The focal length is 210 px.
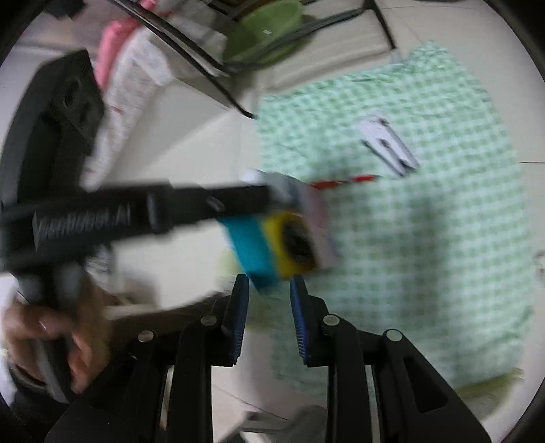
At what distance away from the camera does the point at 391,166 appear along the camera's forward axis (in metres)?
0.325

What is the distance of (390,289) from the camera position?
1.021 ft

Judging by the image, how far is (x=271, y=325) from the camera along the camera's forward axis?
448mm

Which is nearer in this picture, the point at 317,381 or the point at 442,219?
the point at 442,219

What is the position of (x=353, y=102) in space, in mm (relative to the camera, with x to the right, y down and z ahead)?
(188, -277, 368)

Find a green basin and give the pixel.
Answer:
[266, 30]

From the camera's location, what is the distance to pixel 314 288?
397mm

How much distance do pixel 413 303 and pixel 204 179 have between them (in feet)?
2.184

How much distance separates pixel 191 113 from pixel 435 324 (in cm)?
88.5

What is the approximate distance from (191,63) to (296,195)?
1.400 ft

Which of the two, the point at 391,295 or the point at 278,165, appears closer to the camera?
the point at 391,295

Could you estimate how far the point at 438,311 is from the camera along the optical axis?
249 millimetres

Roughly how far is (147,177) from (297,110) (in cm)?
95.0

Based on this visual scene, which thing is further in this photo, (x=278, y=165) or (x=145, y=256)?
(x=145, y=256)

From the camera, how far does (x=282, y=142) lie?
1.556 feet

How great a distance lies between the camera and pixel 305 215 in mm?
330

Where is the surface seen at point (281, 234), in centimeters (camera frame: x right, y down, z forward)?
(2.2, 0.8, 33.9)

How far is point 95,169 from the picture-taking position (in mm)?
826
